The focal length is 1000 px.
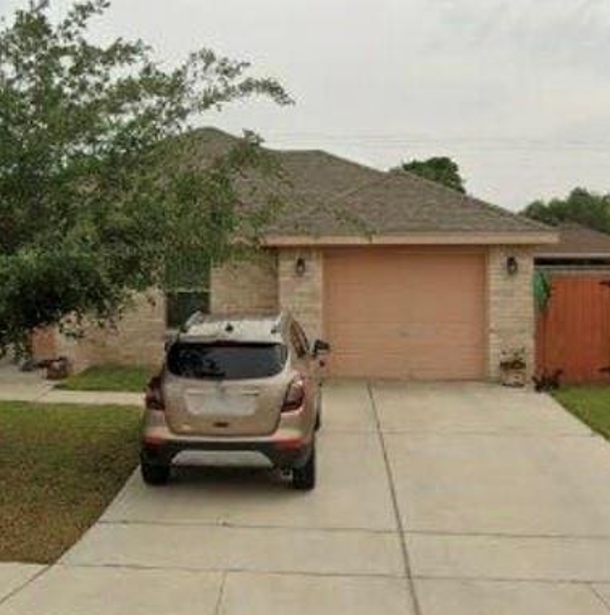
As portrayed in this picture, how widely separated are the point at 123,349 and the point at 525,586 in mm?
12534

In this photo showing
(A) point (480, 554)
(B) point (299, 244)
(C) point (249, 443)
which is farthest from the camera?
(B) point (299, 244)

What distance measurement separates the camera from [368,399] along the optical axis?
1493 centimetres

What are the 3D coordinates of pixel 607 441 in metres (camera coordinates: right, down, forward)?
(3.50, 1.56, 11.65)

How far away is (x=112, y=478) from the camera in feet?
30.9

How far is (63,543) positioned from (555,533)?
3.85 m

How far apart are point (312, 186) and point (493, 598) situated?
15.0 meters

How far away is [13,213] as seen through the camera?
857cm

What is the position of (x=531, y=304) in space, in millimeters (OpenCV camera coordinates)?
(3801, -42, 16999)

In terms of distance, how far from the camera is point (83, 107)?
8.80 meters

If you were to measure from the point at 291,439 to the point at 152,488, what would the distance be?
1.48 m

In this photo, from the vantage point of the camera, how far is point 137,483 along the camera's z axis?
9354 mm

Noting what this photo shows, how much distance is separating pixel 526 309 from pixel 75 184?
399 inches

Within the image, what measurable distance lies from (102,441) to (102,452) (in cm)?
61

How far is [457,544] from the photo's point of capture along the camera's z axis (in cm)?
755

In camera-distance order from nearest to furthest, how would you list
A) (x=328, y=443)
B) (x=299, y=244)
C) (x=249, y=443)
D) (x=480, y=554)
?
(x=480, y=554) < (x=249, y=443) < (x=328, y=443) < (x=299, y=244)

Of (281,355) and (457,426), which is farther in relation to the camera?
(457,426)

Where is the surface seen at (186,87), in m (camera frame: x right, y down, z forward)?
(-1.11, -2.04, 9.39)

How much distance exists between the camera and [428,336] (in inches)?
686

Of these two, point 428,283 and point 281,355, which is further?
point 428,283

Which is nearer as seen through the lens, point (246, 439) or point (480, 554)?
point (480, 554)

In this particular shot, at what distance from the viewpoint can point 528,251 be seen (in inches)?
676

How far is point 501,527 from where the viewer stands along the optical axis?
8.08 meters
